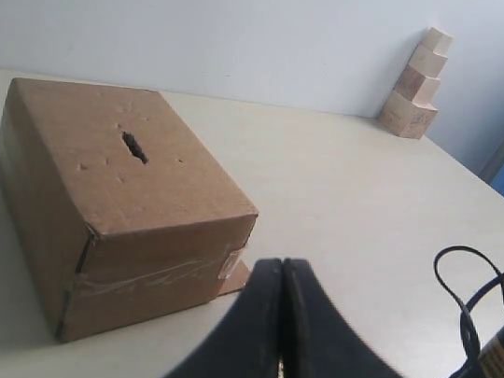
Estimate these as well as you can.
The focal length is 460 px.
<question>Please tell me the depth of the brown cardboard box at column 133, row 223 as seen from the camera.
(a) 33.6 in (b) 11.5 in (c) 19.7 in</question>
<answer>(b)</answer>
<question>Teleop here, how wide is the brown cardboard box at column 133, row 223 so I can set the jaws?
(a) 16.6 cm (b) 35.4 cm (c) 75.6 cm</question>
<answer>(a)</answer>
